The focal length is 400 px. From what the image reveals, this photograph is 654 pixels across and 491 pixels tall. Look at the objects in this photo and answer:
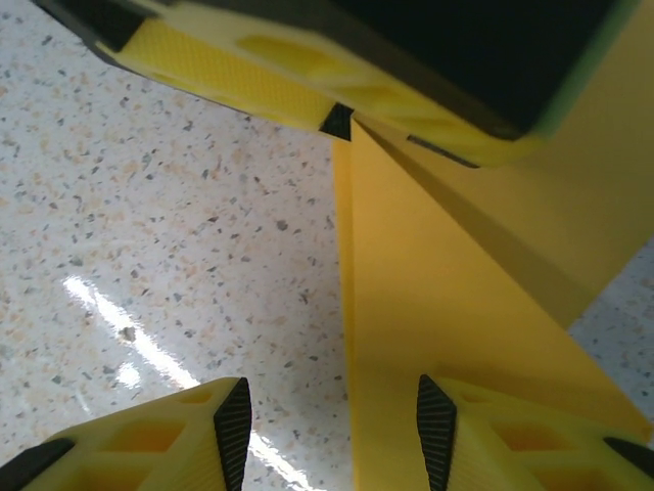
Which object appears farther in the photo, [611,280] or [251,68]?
[611,280]

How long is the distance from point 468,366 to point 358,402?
0.036 m

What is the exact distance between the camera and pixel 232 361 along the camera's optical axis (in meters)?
0.130

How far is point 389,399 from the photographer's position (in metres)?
0.123

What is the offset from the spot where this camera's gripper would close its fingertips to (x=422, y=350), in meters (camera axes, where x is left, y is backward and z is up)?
(-0.027, -0.028, 0.004)

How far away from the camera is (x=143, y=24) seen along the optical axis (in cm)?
6.7

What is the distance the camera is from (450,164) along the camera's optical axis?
125 mm

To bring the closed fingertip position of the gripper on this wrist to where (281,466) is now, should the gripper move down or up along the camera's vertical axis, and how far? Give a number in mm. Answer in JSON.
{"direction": "down", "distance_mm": 35}

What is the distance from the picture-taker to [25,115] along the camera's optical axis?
0.136 metres

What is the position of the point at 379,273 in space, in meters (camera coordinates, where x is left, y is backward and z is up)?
(-0.016, -0.123, -0.007)

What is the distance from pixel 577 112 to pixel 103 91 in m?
0.157

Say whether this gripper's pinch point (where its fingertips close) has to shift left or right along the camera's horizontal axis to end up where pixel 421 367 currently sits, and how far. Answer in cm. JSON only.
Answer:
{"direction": "right", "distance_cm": 2.7}

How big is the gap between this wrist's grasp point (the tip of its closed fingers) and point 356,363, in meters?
0.033

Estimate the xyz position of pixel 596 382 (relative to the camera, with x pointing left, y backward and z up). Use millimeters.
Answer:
(-83, -123, -41)

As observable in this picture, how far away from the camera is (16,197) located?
135 millimetres

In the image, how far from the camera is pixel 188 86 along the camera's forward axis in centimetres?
8.6

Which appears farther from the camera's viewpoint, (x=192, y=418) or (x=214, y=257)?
(x=214, y=257)

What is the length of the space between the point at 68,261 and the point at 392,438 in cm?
12.1

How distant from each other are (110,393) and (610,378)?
6.31 inches

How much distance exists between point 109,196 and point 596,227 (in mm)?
159

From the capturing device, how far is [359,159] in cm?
12.4

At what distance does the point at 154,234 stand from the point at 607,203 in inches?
5.80

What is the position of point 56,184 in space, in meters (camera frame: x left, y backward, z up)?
(0.093, -0.135, 0.022)

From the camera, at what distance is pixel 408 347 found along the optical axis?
12.2cm
